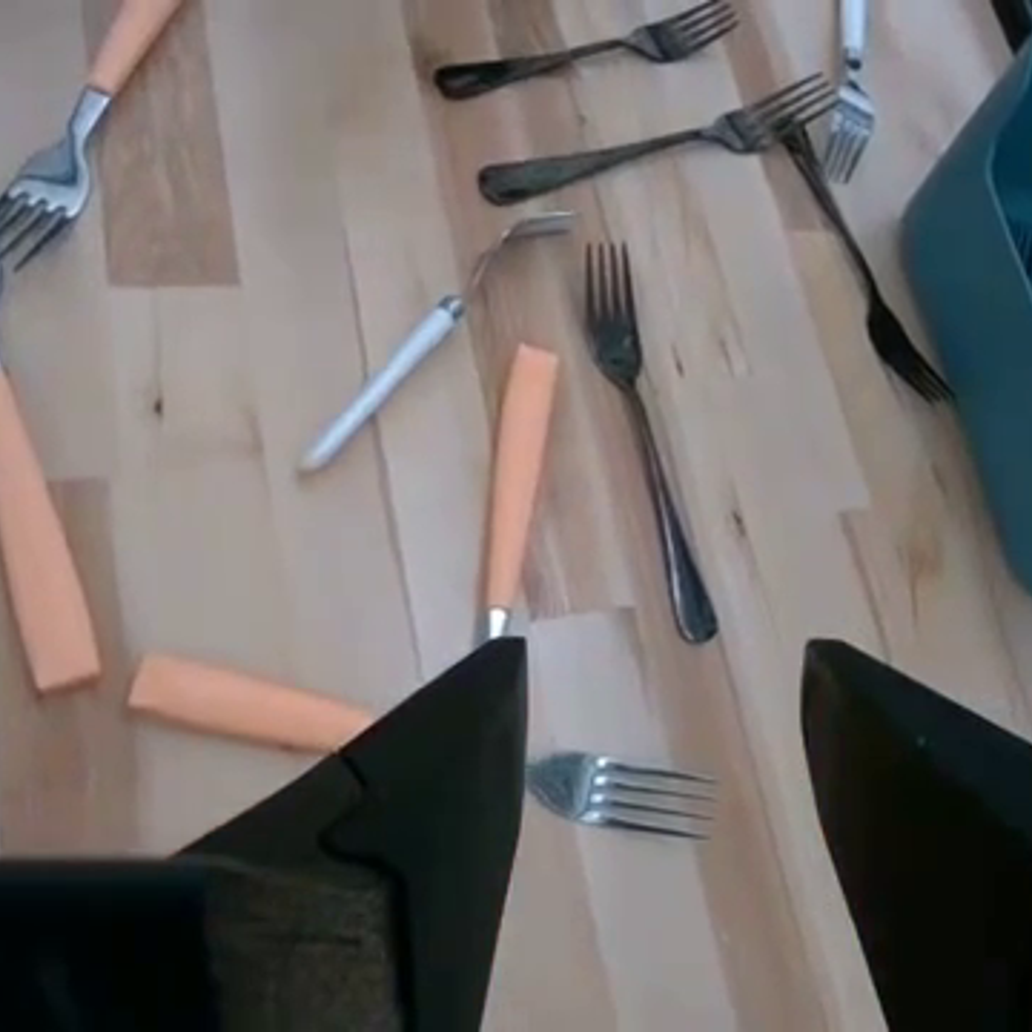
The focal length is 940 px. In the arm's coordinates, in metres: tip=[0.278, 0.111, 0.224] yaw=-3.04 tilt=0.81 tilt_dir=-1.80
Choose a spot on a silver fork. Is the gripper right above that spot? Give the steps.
Silver fork: at (606, 792)
Where the gripper would land: (389, 828)
Error right in the picture ≈ 0.078 m
Error up in the picture ≈ 0.015 m
Picture right, in the arm's axes = (cos(yaw), sin(yaw)) = (cos(-3.04), sin(-3.04)) = (-0.995, -0.101)
Picture up, in the arm's axes = (-sin(yaw), cos(yaw)) = (0.101, -0.995)
Move = error right × picture right + error up × picture up = 0.078 × (-0.995, -0.101) + 0.015 × (0.101, -0.995) = (-0.076, -0.023) m
New position = tip + move = (0.278, 0.111) + (-0.076, -0.023) = (0.202, 0.088) m
Distance to move = √((-0.076)² + (-0.023)²) = 0.079 m
Lined up (within 0.02 m)? 0.079 ≥ 0.02, so no
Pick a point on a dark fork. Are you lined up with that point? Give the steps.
Dark fork: at (606, 259)
Where the gripper would land: (389, 828)
Error right in the picture ≈ 0.077 m
Error up in the picture ≈ 0.250 m
Picture right, in the arm's axes = (cos(yaw), sin(yaw)) = (cos(-3.04), sin(-3.04)) = (-0.995, -0.101)
Picture up, in the arm's axes = (-sin(yaw), cos(yaw)) = (0.101, -0.995)
Move = error right × picture right + error up × picture up = 0.077 × (-0.995, -0.101) + 0.250 × (0.101, -0.995) = (-0.051, -0.257) m
New position = tip + move = (0.278, 0.111) + (-0.051, -0.257) = (0.227, -0.146) m
Distance to move = √((-0.051)² + (-0.257)²) = 0.262 m
Lined up (within 0.02 m)? 0.262 ≥ 0.02, so no
